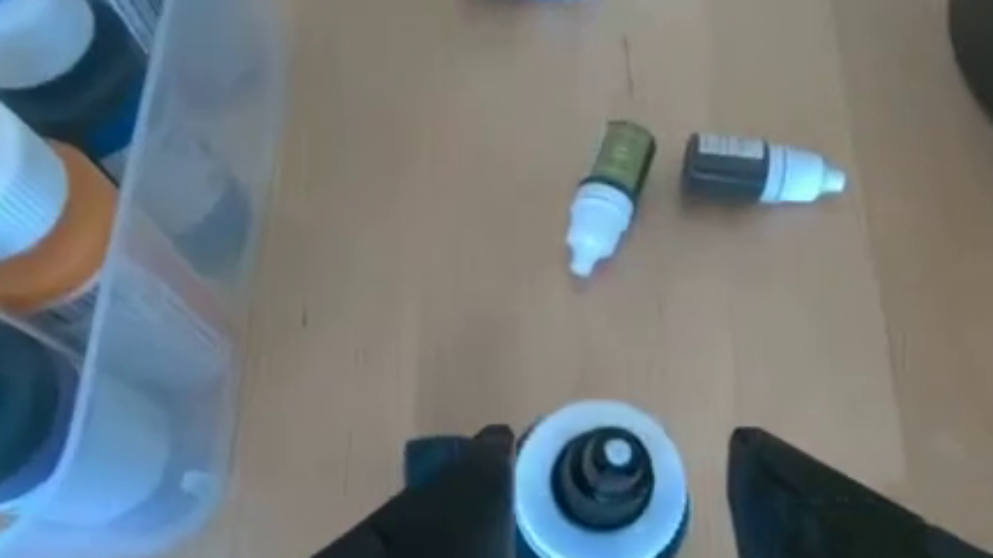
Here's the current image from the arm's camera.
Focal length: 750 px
The camera sees the small upright food coloring bottle at a depth of 109 mm.
Centering the claw on the small upright food coloring bottle means moving it 3 mm to the left and 1 mm down.
